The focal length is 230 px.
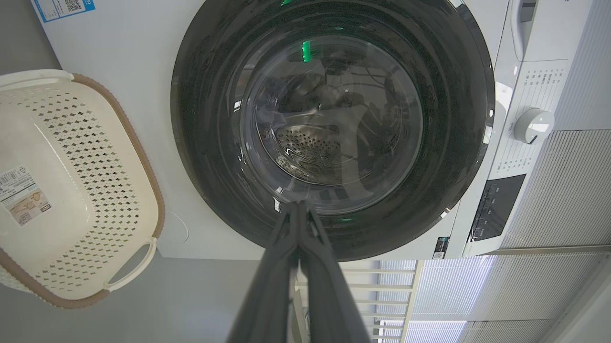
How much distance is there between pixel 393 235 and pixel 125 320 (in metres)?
0.572

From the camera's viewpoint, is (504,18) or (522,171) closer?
(504,18)

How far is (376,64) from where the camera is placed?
0.323 meters

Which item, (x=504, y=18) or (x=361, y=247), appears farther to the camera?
(x=361, y=247)

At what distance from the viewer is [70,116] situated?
0.345 meters

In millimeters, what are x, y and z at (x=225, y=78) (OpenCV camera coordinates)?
(-105, -120, 315)

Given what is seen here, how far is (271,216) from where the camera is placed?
412mm

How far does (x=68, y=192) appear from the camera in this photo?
15.02 inches

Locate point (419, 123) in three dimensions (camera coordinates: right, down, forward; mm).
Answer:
(174, -65, 345)

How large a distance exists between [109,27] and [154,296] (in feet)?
1.889

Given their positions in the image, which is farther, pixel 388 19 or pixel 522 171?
pixel 522 171

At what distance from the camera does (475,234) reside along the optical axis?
0.427 metres

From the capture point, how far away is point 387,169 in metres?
0.386

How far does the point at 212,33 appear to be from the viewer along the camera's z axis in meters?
0.282

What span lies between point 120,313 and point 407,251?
599 millimetres

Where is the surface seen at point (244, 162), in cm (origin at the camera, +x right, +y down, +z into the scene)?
(-9.8, -0.7, 39.2)

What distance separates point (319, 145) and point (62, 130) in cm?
41.4

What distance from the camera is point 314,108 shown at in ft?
1.210

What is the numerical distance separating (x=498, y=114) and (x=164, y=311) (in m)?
0.824

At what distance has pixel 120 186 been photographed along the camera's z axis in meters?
0.408

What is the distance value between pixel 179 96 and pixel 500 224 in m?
0.580
